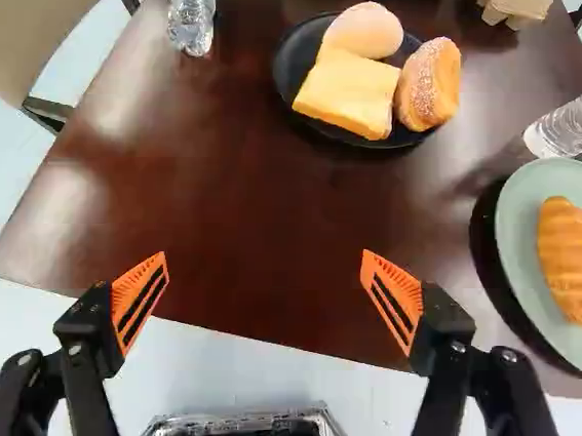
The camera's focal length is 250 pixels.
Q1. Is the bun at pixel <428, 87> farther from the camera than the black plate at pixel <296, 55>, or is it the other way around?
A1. the black plate

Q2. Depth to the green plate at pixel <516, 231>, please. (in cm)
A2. 26.8cm

